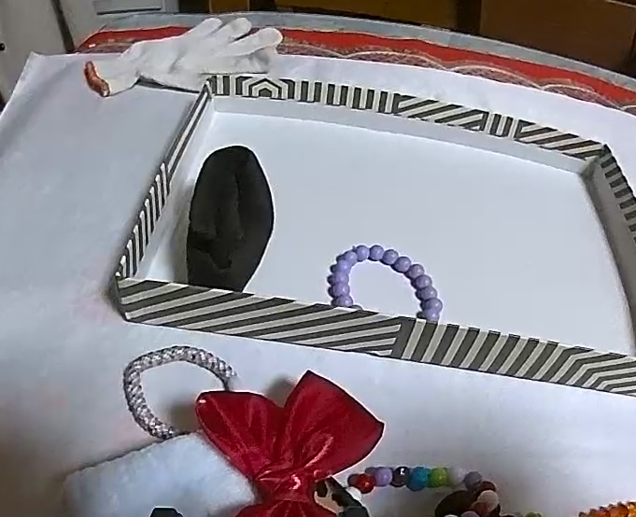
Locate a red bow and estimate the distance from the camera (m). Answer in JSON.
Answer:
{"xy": [284, 487], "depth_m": 0.211}

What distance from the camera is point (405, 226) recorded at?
38.0 cm

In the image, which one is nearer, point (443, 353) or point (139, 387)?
point (139, 387)

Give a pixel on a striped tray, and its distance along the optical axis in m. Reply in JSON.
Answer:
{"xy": [354, 329], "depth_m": 0.289}

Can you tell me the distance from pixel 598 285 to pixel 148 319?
295 mm

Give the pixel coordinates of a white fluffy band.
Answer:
(149, 506)

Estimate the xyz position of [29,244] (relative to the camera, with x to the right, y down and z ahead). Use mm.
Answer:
(-187, -15, 344)

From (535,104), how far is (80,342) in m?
0.484

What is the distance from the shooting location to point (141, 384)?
0.910ft

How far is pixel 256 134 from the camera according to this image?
43.9 centimetres

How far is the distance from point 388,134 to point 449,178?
0.065 m

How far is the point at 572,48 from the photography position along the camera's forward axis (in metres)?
0.982

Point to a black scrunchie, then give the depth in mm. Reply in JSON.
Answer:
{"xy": [229, 217], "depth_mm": 312}

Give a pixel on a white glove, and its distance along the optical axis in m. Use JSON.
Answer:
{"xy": [187, 55], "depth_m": 0.524}

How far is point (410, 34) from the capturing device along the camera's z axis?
636 millimetres

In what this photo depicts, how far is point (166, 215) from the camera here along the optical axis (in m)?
0.357

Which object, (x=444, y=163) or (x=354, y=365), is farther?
(x=444, y=163)

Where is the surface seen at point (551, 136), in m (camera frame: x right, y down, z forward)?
(0.191, -0.107, 0.441)

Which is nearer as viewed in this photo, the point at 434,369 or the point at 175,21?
the point at 434,369

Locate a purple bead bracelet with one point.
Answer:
(382,278)

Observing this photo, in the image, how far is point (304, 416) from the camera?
0.243 m

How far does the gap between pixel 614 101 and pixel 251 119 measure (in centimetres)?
43.6

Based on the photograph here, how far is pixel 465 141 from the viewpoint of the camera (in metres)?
0.457
